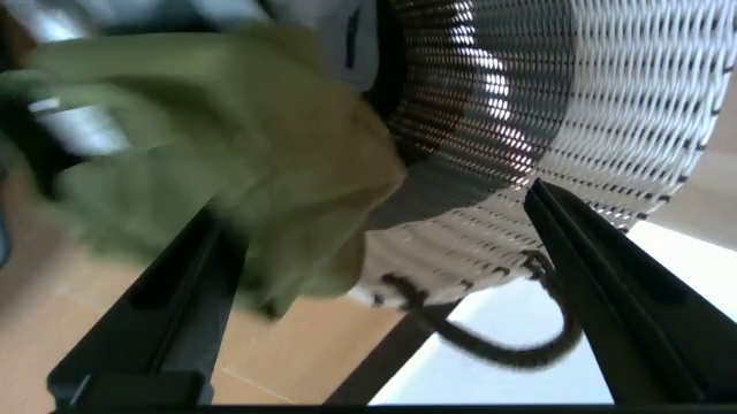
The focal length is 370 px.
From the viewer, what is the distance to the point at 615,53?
42.1 centimetres

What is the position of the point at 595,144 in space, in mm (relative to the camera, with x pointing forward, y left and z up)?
(459, -280, 79)

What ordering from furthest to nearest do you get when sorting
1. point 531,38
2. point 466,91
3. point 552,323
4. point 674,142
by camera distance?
point 552,323 > point 466,91 > point 531,38 > point 674,142

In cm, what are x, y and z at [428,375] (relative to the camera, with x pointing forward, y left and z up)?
(82.4, -13.3, -36.9)

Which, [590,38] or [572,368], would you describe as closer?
[590,38]

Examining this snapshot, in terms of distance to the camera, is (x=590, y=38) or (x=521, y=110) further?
(x=521, y=110)

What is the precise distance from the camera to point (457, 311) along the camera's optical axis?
2.861 feet

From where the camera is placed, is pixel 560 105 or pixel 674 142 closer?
pixel 674 142

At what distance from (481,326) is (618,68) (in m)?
0.58

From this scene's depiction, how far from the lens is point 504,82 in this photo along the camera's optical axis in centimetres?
54.5

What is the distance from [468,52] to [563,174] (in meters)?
0.24

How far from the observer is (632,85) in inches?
16.69

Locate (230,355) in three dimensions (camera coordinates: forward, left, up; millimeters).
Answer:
(749, 278, -298)

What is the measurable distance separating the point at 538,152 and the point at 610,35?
154mm

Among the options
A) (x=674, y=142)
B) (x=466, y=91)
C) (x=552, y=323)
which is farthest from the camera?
(x=552, y=323)

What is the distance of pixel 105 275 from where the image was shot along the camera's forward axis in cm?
59.2

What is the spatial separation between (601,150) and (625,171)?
0.04m

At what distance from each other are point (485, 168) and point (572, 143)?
4.43 inches

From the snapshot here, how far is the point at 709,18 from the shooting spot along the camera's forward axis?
1.089 feet

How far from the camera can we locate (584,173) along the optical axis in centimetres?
45.3

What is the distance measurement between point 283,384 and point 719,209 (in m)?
0.92

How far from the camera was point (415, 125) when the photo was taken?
641mm

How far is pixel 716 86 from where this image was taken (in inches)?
14.26
